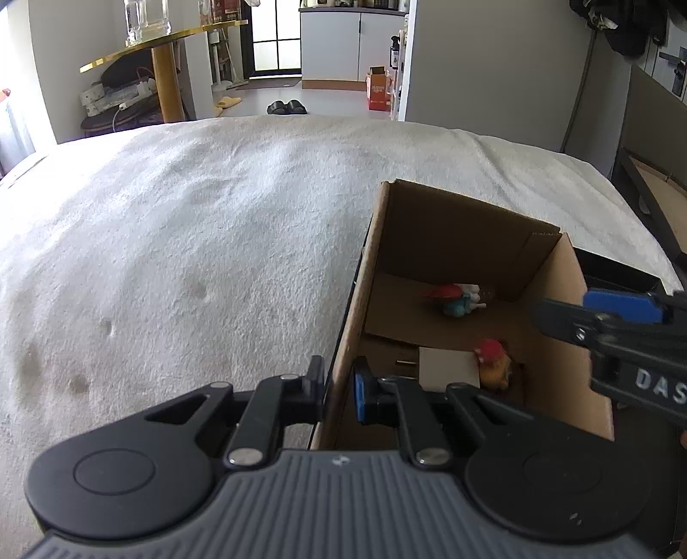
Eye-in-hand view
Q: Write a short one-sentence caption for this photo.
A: A black gripper reaches for the edge of an open cardboard box with small toys inside.
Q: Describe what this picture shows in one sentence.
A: A black gripper has its jaws on either side of the wall of an open cardboard box, which holds a few small items including colorful figurines, next to a white cloth-covered surface with a room visible behind it.
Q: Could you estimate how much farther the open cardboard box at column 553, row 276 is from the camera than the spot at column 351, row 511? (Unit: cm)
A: 15.9 centimeters.
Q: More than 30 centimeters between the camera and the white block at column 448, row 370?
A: No.
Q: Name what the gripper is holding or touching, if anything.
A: The side of a cardboard box
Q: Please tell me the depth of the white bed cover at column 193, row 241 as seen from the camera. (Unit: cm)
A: 32.3 centimeters.
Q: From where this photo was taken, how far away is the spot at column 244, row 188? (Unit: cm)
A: 41.3 centimeters.
